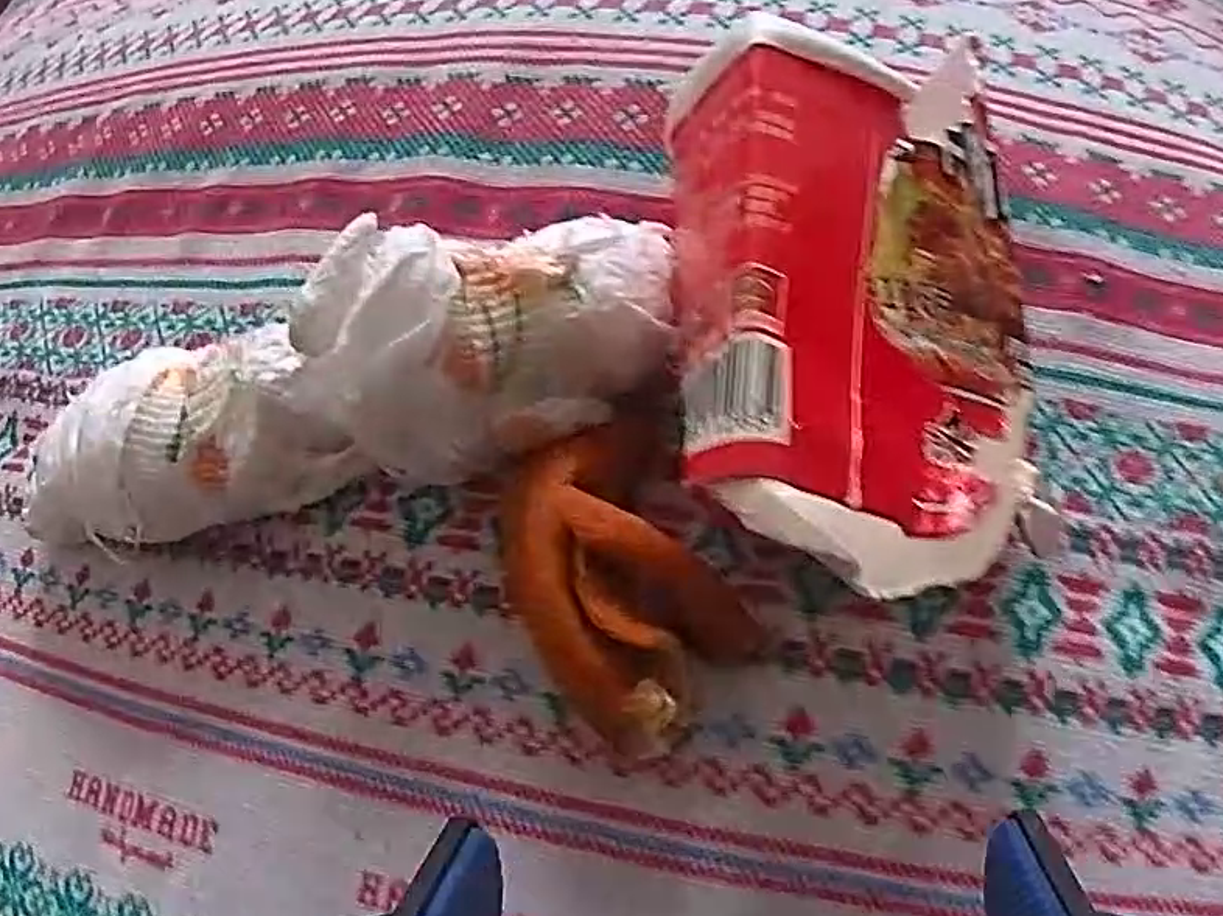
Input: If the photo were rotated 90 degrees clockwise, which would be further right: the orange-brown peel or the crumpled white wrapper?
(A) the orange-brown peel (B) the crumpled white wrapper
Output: B
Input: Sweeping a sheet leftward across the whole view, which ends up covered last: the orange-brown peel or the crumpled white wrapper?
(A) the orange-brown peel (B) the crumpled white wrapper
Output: B
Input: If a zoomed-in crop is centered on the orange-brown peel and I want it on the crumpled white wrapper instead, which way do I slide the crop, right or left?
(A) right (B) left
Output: B
